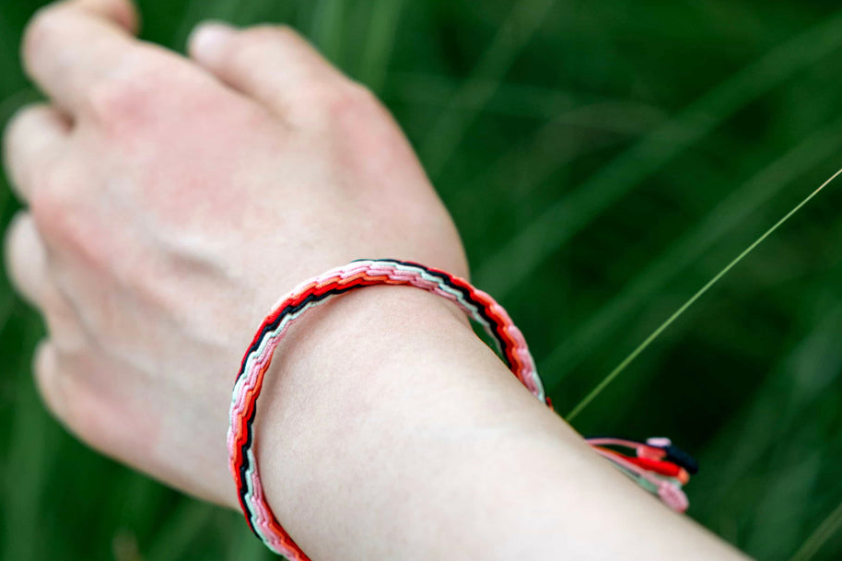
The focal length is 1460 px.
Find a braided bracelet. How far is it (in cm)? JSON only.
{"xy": [473, 303], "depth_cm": 32.1}
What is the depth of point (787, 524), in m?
0.469
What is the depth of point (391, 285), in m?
0.317
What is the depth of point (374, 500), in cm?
28.2
